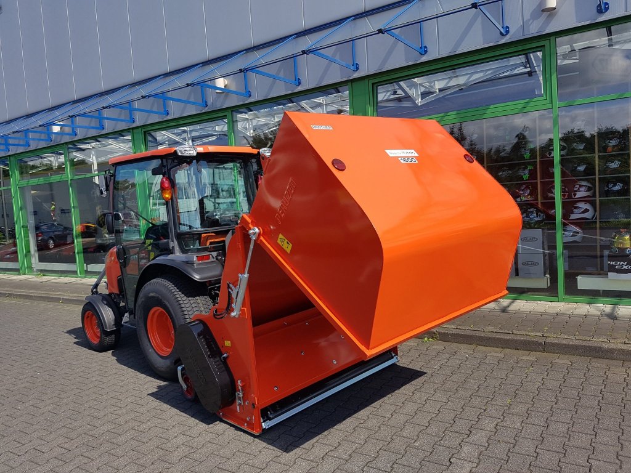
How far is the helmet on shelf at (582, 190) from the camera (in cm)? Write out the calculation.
Endpoints: (572, 189), (593, 189)
Actual span ~ 26.2 cm
Span in the image = 593 - 572 = 21 px
Focal length ~ 530 px
Depth = focal length * actual span / span in the image = 530 * 26.2 / 21 = 661.2 cm
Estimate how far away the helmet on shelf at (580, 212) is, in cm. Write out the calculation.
Endpoints: (569, 213), (595, 213)
Actual span ~ 32.0 cm
Span in the image = 595 - 569 = 26 px
Depth = focal length * actual span / span in the image = 530 * 32.0 / 26 = 652.3 cm
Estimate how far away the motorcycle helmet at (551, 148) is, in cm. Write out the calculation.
Endpoints: (544, 151), (568, 151)
Actual span ~ 29.8 cm
Span in the image = 568 - 544 = 24 px
Depth = focal length * actual span / span in the image = 530 * 29.8 / 24 = 658.1 cm
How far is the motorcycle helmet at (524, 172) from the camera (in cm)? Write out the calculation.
Endpoints: (516, 172), (533, 172)
Actual span ~ 22.5 cm
Span in the image = 533 - 516 = 17 px
Depth = focal length * actual span / span in the image = 530 * 22.5 / 17 = 701.5 cm
